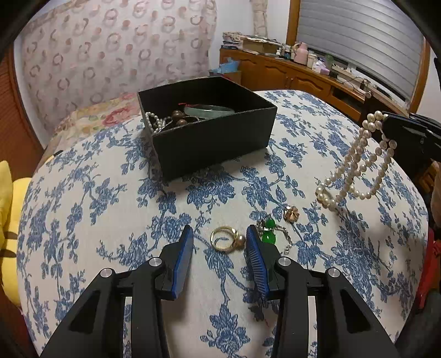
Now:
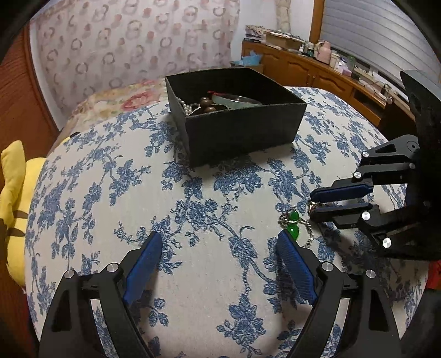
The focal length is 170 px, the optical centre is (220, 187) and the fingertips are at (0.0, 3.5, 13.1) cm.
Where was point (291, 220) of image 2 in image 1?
[266, 228]
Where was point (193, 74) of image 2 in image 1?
[165, 88]
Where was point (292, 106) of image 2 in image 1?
[261, 112]
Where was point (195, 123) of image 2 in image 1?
[161, 140]
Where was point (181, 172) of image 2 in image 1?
[155, 188]
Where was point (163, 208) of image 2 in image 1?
[140, 224]
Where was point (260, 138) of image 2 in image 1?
[232, 147]
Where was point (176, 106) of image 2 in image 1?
[146, 123]
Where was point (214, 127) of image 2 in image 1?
[183, 140]
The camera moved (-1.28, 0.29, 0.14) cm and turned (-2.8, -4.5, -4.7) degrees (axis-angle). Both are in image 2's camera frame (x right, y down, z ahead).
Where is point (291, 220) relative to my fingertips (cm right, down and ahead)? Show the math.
In image 1: (266, 228)
Lens distortion: too large to triangulate
Depth by eye ~ 12.9 cm
Right of the camera ~ 5.8 cm
Down from the camera ~ 2.7 cm
Offset = (right, down, depth) - fingertips = (5.8, 2.7, 12.9) - (0.0, 3.5, 13.1) = (5.8, -0.8, -0.2) cm
Would the fingertips close on that exact spot? no
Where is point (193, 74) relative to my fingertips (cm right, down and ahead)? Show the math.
In image 1: (165, 88)
Lens distortion: too large to triangulate
Depth by eye ~ 19.1 cm
Right of the camera ~ -3.7 cm
Down from the camera ~ -15.3 cm
Offset = (right, down, depth) - fingertips = (-3.7, -15.3, 19.1) - (0.0, 3.5, 13.1) = (-3.7, -18.8, 6.0) cm
Would the fingertips close on that exact spot? no
